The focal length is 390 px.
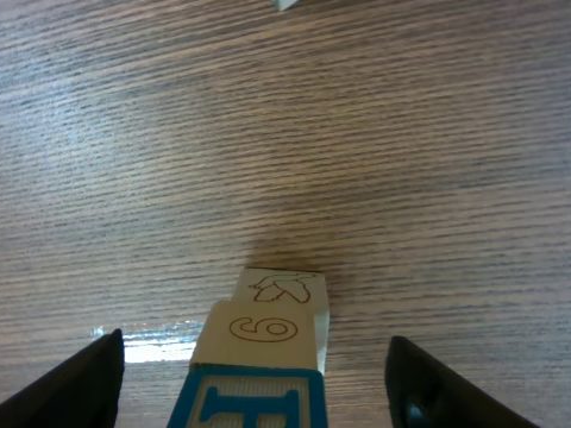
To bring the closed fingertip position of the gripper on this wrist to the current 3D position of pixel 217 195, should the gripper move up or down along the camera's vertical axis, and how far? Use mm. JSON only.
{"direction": "up", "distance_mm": 41}

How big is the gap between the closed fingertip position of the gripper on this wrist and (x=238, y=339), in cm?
0.7

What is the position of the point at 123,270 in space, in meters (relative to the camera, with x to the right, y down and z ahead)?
(-0.064, 0.022, 0.147)

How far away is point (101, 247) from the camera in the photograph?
145 millimetres

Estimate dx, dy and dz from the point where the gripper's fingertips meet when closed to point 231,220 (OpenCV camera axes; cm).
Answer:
(-1.2, -3.2, 4.5)

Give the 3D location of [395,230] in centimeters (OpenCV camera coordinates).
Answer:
(3.8, 0.6, 13.9)

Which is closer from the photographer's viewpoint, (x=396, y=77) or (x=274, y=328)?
(x=274, y=328)

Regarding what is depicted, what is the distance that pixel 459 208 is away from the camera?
5.35 inches

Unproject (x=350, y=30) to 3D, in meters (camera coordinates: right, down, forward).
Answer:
(0.020, -0.057, 0.122)

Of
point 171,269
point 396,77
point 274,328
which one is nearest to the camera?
point 274,328

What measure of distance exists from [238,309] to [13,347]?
119 mm

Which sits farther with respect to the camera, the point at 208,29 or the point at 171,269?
the point at 171,269

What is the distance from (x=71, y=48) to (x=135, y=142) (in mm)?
38

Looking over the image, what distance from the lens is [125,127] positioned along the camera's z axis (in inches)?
5.21

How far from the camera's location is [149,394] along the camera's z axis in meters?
0.162

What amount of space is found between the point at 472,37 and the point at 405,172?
0.148 ft

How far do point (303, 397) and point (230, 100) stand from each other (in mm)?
93

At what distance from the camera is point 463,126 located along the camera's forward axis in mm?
129

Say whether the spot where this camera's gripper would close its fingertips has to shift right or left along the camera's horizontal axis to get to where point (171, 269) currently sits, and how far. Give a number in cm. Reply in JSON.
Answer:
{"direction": "left", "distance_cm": 3.6}

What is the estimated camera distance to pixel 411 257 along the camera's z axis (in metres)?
0.141

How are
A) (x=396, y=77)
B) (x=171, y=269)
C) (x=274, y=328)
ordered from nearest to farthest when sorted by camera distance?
(x=274, y=328), (x=396, y=77), (x=171, y=269)

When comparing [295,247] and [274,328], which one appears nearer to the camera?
[274,328]

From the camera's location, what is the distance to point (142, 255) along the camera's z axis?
0.145m

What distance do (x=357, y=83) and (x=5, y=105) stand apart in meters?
0.125

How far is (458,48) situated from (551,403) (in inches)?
5.38

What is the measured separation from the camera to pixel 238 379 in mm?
86

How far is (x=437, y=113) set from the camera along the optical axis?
0.419 feet
